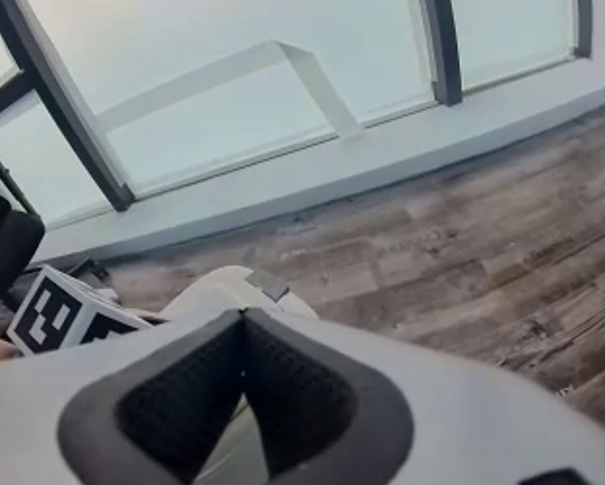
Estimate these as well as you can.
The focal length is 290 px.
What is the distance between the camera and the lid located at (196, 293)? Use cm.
roughly 39.1 centimeters

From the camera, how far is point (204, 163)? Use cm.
roughly 130.3 centimeters

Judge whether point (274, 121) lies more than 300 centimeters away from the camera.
no

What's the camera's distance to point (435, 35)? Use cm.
roughly 96.6 centimeters

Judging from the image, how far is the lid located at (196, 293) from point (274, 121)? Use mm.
roughly 1008 millimeters

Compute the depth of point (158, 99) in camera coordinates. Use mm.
roughly 1049 millimeters

